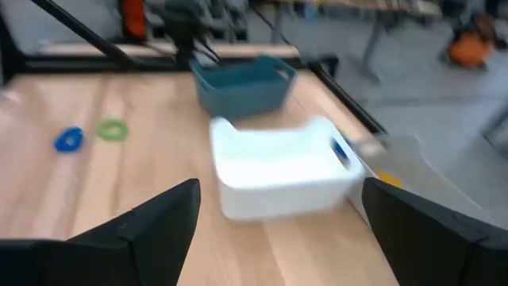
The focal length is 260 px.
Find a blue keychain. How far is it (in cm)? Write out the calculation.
Pixel: (69, 140)
Edge pixels: (55, 140), (83, 140)
Size in the image = 83 - 55 = 28 px
Real size: about 4.4 cm
Depth = focal length * real size / size in the image = 260 * 4.4 / 28 = 40.9 cm
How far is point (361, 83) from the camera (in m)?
2.717
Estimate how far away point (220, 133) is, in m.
0.388
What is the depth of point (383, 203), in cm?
9.0
